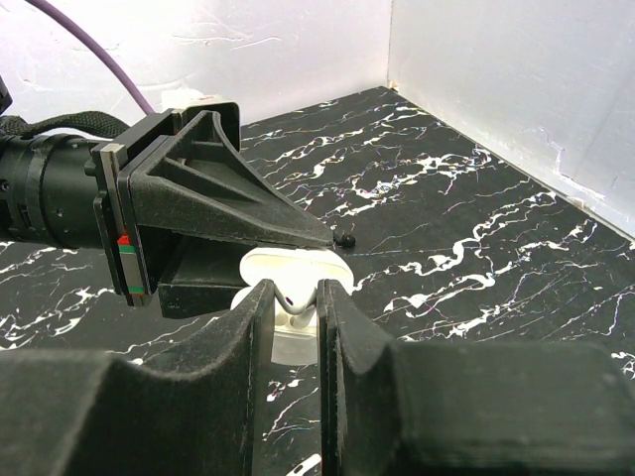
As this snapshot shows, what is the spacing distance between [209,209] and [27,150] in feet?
0.341

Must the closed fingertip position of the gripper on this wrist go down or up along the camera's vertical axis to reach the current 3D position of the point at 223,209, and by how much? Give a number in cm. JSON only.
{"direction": "up", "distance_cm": 2.9}

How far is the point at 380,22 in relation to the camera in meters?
0.684

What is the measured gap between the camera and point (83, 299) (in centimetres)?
40.0

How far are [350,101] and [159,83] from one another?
0.316m

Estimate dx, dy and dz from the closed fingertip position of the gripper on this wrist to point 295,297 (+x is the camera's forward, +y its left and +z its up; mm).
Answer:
(7, 1, -6)

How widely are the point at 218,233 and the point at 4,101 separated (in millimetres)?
121

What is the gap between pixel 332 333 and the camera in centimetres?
8.9

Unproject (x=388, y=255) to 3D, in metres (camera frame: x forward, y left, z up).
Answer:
(0.427, -0.077, -0.015)

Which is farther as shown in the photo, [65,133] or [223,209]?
[65,133]

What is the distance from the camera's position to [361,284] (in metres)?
0.400

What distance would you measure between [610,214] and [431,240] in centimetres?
22.2

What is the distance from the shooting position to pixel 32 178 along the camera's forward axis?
0.177 m

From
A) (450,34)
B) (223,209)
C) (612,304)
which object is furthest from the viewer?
(450,34)

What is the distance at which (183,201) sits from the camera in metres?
0.151

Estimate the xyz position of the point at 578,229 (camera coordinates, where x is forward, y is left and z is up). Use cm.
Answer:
(44.3, -29.9, 1.4)

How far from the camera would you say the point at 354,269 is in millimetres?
415

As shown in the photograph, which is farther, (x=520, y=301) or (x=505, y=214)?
(x=505, y=214)

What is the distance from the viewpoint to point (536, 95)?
0.506 meters

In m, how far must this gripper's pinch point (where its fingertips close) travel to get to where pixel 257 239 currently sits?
0.027

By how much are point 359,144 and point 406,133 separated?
80 mm

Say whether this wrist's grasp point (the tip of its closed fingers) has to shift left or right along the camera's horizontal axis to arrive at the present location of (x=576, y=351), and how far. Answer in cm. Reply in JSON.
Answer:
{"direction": "right", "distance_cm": 3.1}

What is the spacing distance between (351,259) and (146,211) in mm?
292

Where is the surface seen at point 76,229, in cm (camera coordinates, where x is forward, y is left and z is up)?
(18.5, 11.6, 0.6)

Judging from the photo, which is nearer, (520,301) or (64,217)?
(64,217)

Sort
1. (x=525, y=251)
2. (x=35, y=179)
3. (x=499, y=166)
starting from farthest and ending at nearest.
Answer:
(x=499, y=166), (x=525, y=251), (x=35, y=179)

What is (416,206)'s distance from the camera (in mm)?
482
